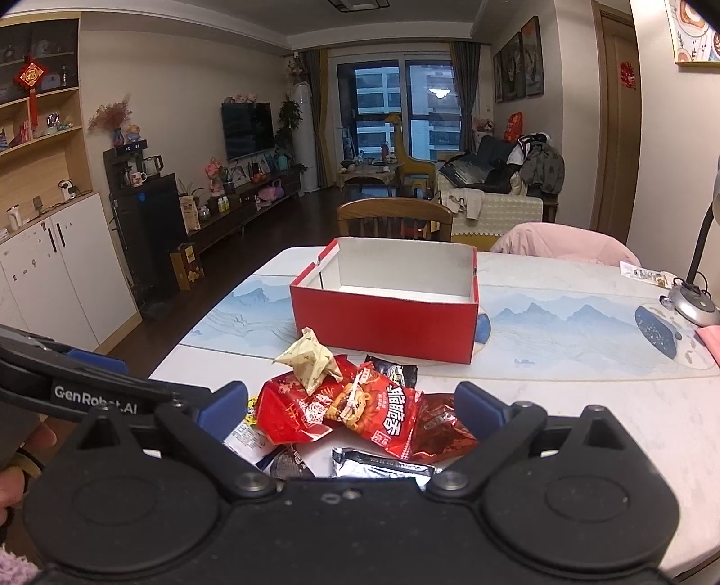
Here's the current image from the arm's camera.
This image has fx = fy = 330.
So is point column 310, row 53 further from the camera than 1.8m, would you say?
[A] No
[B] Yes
[B] Yes
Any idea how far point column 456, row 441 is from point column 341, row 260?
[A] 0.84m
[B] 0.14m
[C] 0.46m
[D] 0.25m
[C] 0.46m
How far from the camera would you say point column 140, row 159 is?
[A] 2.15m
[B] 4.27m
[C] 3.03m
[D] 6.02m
[A] 2.15m
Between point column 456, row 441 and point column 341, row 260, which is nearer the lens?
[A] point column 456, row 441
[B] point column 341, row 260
[A] point column 456, row 441
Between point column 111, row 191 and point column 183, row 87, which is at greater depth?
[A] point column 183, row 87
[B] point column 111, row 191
[A] point column 183, row 87
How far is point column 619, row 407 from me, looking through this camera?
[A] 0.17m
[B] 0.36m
[B] 0.36m
